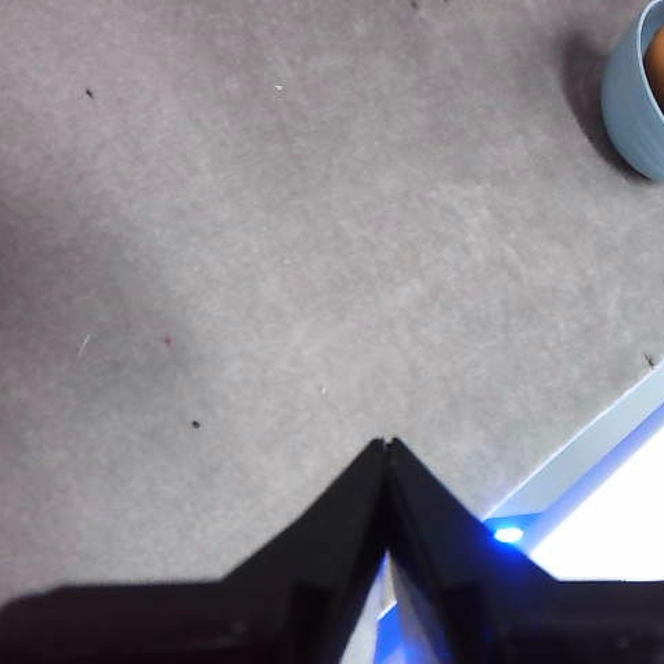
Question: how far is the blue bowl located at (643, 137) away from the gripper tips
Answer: 32.0 centimeters

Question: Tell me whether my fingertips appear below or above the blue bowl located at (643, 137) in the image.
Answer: below

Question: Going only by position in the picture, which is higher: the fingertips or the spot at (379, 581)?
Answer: the fingertips

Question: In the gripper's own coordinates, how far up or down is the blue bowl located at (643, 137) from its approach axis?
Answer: 4.9 centimeters up

